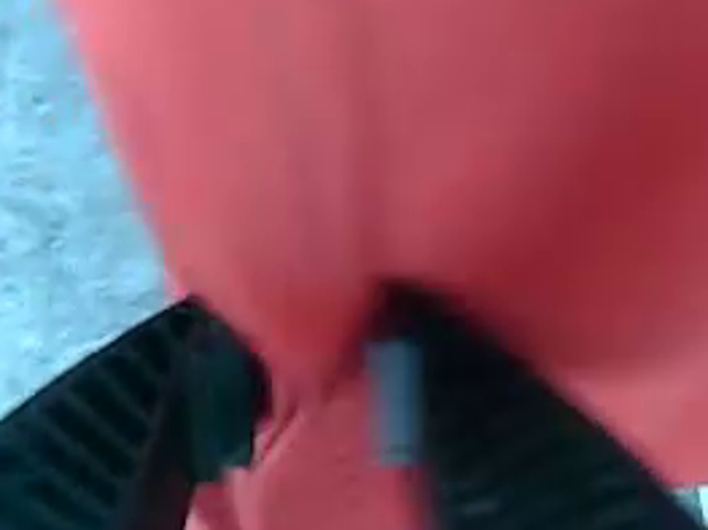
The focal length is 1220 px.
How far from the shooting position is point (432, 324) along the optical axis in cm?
12.4

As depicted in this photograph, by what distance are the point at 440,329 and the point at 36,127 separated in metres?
0.047

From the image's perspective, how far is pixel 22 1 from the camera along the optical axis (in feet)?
0.379

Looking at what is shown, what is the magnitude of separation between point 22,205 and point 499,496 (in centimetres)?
6.5

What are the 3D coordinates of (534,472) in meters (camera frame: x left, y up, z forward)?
(-0.014, -0.016, 0.102)

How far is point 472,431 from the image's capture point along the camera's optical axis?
107mm

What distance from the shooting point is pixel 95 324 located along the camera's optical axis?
14.9 cm

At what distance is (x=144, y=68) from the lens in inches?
4.55

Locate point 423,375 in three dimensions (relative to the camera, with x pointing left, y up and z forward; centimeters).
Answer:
(-0.6, -1.0, 11.6)

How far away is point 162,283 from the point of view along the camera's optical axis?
0.473 feet

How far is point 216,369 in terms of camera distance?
0.121 m

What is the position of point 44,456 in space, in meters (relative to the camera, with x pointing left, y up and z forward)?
(0.026, -0.016, 0.104)

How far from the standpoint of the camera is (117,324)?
149 mm

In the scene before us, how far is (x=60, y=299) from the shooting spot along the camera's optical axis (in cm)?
14.5
